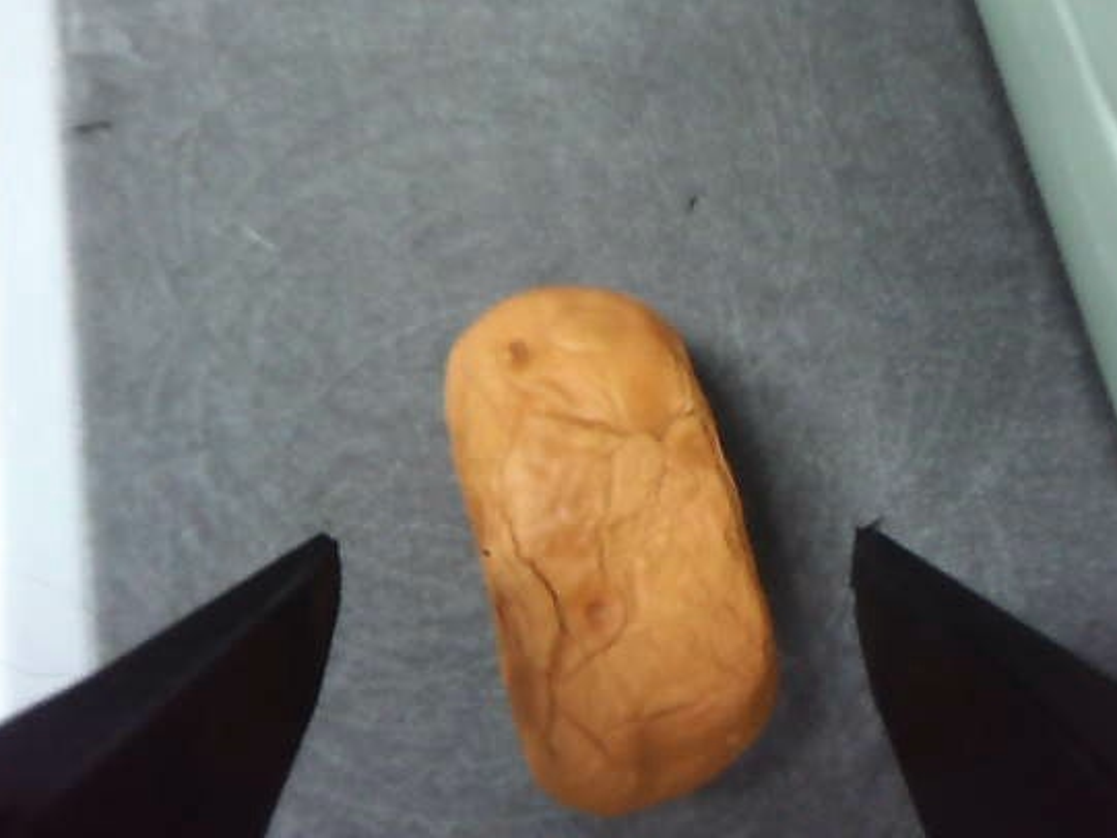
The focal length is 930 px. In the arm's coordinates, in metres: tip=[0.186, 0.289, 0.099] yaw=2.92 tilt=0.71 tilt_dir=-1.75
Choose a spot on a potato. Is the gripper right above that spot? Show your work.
Potato: at (634, 642)
Spot straight below the gripper: (604, 581)
Error right in the image ≈ 0.005 m
Error up in the image ≈ -0.010 m
Image right, in the arm's axes = (cos(yaw), sin(yaw)) = (cos(2.92), sin(2.92)) = (-0.976, 0.220)
Image up, in the arm's axes = (-sin(yaw), cos(yaw)) = (-0.220, -0.976)
Move = error right * image right + error up * image up = 0.005 * (-0.976, 0.220) + (-0.010) * (-0.220, -0.976) = (-0.003, 0.011) m
Goal = tip + move = (0.186, 0.289) + (-0.003, 0.011) = (0.183, 0.300) m
Distance to move = sqrt((-0.003)^2 + 0.011^2) = 0.011 m
Lined up (within 0.02 m)? 0.011 < 0.02, so yes
